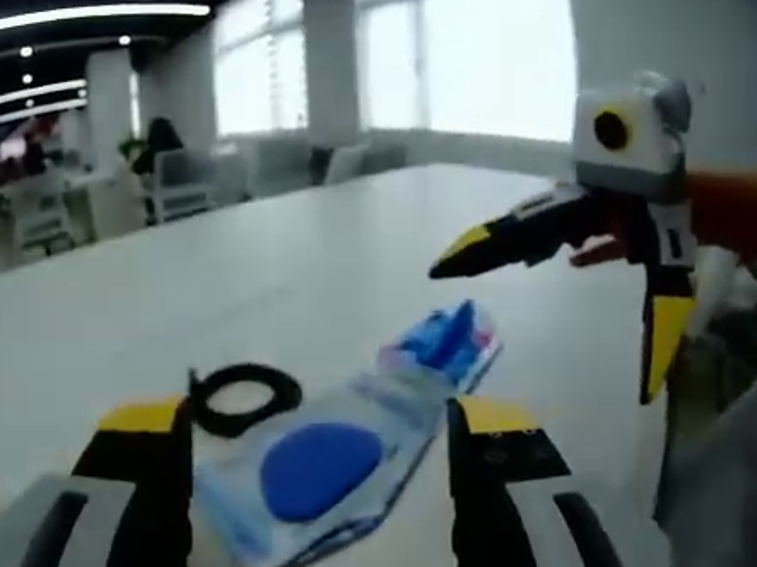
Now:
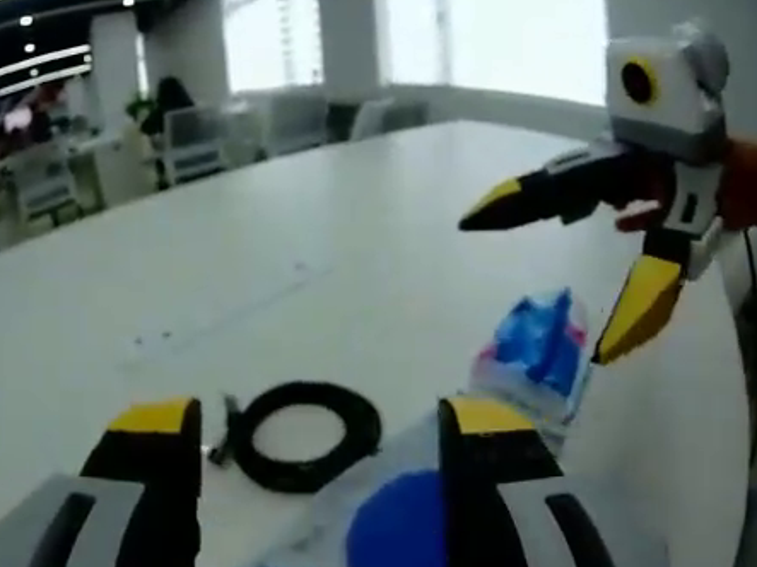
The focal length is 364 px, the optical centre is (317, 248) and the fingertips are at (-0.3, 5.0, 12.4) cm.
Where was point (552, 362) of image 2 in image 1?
[451, 356]
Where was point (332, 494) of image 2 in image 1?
[250, 436]
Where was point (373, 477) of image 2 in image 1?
[286, 425]
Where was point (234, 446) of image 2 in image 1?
[197, 413]
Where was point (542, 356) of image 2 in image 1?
[436, 349]
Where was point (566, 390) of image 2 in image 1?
[460, 376]
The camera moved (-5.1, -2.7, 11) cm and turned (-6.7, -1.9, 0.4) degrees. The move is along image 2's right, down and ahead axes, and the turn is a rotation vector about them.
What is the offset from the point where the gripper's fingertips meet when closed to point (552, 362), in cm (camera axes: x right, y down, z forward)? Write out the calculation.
Same point in image 1: (451, 356)
Lens distortion: too large to triangulate
Estimated depth ≈ 26.7 cm
Right of the camera ≈ 21.3 cm
Down from the camera ≈ 10.3 cm
From the fingertips = (right, down, depth) - fingertips = (21.3, 10.3, 26.7) - (-0.3, 5.0, 12.4) = (21.6, 5.3, 14.3) cm
Would closing now pinch that exact spot? no
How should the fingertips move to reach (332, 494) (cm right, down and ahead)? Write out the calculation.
Same point in image 1: (250, 436)
Lens distortion: too large to triangulate
Estimated depth ≈ 19.1 cm
Right of the camera ≈ 0.9 cm
Down from the camera ≈ 15.5 cm
From the fingertips = (right, down, depth) - fingertips = (0.9, 15.5, 19.1) - (-0.3, 5.0, 12.4) = (1.2, 10.5, 6.7) cm
Would closing now pinch that exact spot? no
